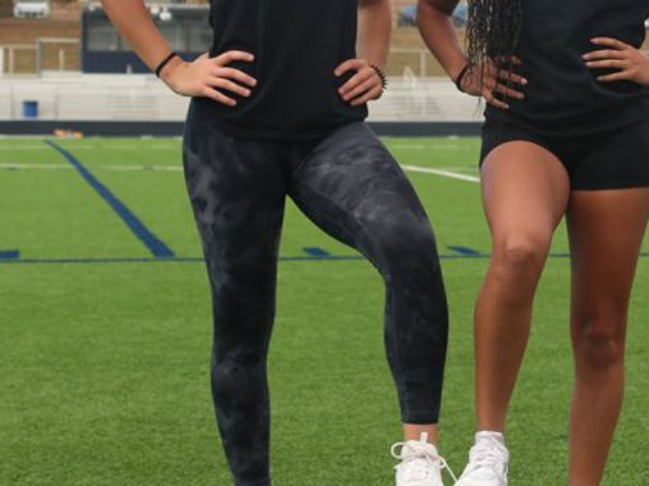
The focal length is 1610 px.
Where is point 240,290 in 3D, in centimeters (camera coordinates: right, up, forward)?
(-20, -11, 381)

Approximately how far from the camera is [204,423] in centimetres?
557

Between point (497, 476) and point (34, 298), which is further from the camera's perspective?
point (34, 298)

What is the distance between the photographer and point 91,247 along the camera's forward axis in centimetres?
1118

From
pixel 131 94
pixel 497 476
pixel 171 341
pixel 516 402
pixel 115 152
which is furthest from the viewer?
pixel 131 94

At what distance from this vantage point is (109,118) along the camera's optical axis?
40568mm

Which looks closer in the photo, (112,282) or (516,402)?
(516,402)

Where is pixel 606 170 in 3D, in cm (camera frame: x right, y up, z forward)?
(68, 17, 383)

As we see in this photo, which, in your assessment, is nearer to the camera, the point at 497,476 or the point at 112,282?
the point at 497,476

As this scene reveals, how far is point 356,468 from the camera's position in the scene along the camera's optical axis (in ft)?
16.0

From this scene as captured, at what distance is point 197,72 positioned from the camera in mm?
3730

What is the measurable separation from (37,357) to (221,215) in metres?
3.29

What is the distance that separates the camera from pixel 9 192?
1629 centimetres

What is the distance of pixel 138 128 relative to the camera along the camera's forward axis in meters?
36.1

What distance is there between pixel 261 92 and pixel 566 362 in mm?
3256

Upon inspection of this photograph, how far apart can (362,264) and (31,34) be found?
172 ft

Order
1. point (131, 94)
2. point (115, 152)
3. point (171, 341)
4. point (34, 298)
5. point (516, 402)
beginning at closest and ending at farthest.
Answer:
point (516, 402) < point (171, 341) < point (34, 298) < point (115, 152) < point (131, 94)

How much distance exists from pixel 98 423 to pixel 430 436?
2249 millimetres

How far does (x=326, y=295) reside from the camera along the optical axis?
8.70 meters

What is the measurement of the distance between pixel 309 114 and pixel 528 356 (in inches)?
128

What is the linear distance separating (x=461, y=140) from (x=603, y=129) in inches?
1082

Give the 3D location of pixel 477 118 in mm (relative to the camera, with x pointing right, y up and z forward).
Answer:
(3829, 3102, 39917)

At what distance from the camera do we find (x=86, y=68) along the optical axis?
151ft
